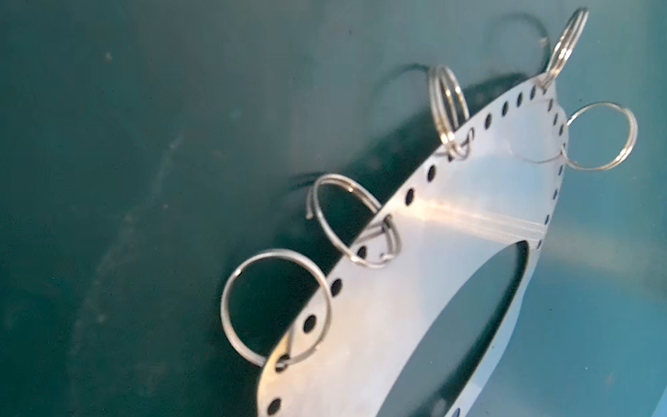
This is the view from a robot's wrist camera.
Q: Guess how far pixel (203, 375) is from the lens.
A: Somewhere near 90mm.
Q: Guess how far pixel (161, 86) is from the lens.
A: Somewhere near 72mm.
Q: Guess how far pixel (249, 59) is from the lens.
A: Somewhere near 83mm.
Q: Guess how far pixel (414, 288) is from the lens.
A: Somewhere near 132mm.
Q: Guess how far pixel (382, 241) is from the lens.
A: Somewhere near 114mm.
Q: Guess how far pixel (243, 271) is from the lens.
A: Somewhere near 92mm.
